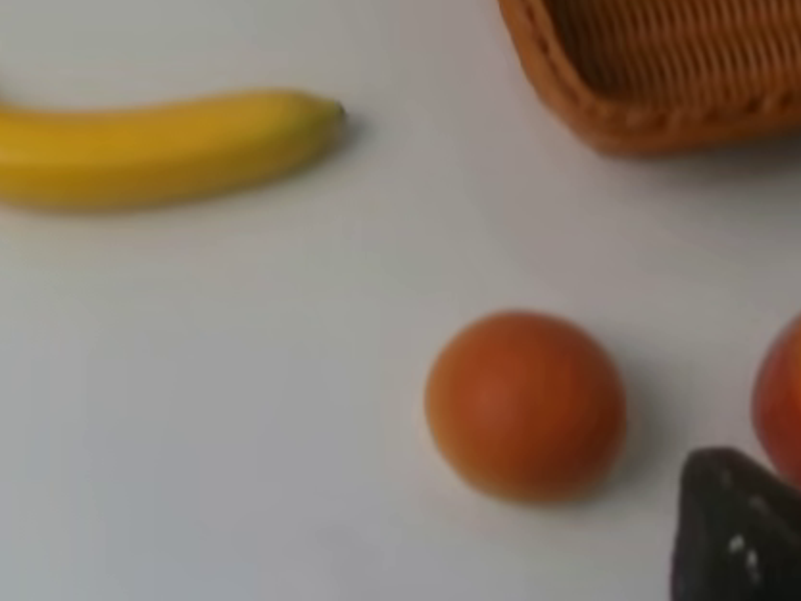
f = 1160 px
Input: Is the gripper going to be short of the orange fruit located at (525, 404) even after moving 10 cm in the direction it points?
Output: Yes.
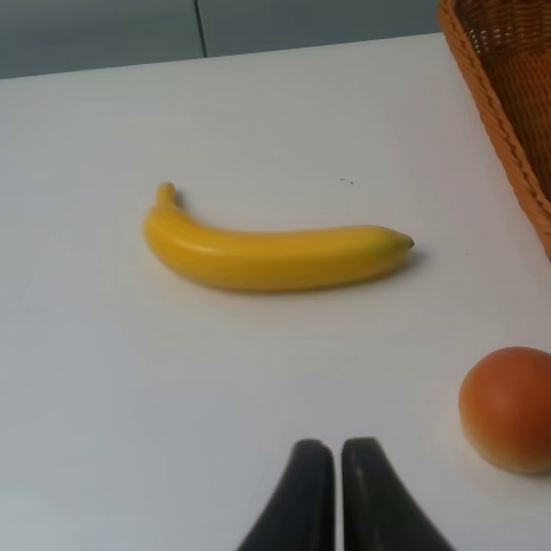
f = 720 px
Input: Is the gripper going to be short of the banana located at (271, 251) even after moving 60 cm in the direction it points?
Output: No.
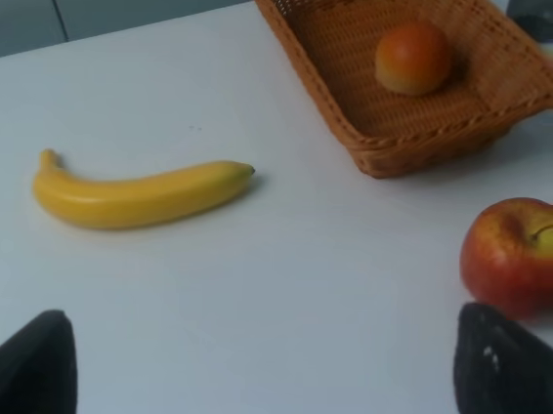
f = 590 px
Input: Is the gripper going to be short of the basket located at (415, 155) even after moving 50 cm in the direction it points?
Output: No.
